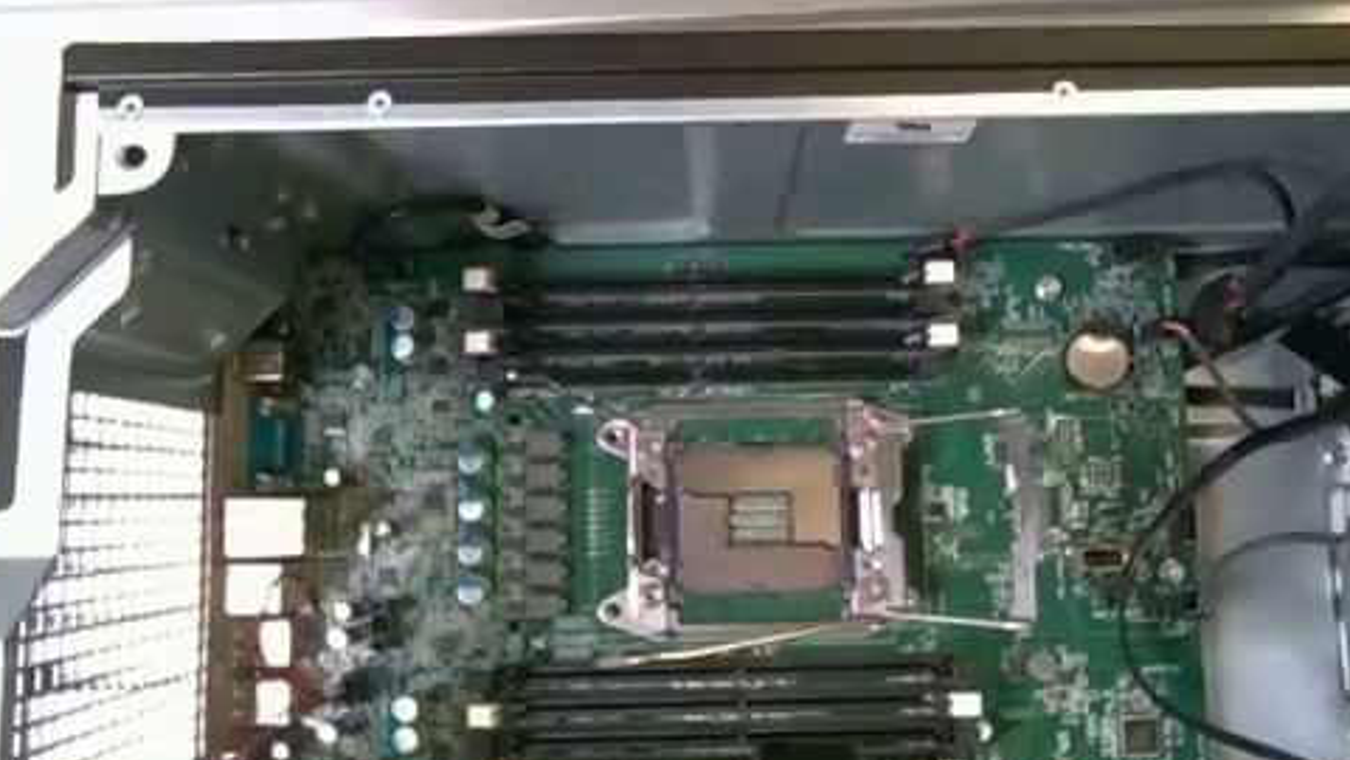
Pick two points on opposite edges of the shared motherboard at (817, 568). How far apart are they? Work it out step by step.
True size ≈ 26.4 cm
Opposite edges: (295, 610), (1122, 544)
Size in the image = sqrt((1122 - 295)^2 + (610 - 544)^2) = 830 px
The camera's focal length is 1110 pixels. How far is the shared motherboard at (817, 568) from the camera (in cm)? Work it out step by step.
Depth = focal length * true size / size in the image = 1110 * 26.4 / 830 = 35.3 cm
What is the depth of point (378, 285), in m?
0.37
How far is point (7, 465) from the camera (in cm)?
22.6
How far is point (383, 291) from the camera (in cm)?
36.8
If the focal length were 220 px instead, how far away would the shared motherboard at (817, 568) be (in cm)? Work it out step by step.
Depth = focal length * true size / size in the image = 220 * 26.4 / 830 = 7.0 cm
